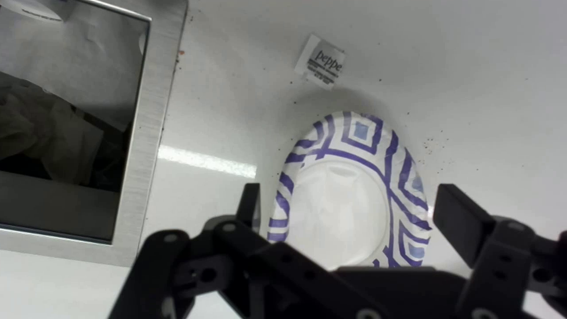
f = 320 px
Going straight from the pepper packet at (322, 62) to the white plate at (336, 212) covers 11 centimeters.
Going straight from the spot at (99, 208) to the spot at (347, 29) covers 24 centimeters.
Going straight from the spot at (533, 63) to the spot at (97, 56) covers 43 centimeters.
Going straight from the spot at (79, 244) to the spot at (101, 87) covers 22 centimeters.
